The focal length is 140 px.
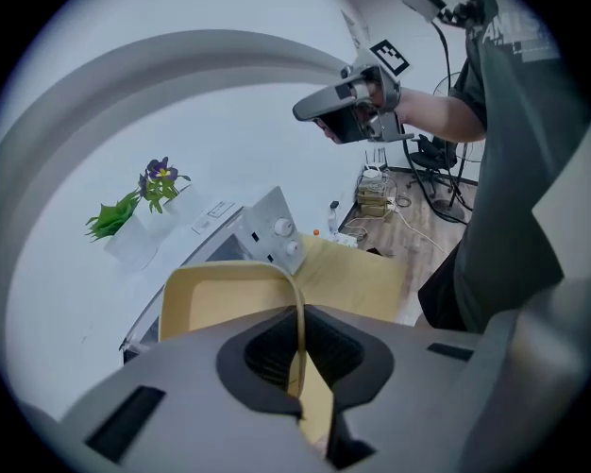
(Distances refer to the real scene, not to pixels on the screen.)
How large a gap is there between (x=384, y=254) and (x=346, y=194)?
0.66 meters

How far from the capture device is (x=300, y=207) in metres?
0.88

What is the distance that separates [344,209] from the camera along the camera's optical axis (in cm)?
135.2

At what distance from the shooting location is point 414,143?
4.543 ft

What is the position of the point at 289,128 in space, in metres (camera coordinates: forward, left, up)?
(0.646, 0.035, 0.567)

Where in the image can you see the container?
[218, 298]

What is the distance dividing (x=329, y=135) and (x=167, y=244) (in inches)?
15.69

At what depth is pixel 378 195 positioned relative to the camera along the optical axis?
1307 mm

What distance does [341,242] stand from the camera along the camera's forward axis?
1080mm

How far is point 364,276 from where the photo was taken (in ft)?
1.14

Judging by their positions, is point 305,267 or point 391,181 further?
point 391,181

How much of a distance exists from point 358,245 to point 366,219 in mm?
360

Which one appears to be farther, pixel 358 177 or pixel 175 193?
pixel 358 177

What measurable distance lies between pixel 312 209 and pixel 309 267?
632 mm

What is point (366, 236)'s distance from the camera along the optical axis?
4.201 feet

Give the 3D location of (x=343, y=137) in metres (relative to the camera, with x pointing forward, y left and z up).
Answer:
(0.204, -0.079, 0.167)

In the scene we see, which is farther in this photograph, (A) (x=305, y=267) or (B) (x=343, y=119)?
(A) (x=305, y=267)

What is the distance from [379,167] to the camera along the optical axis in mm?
1303
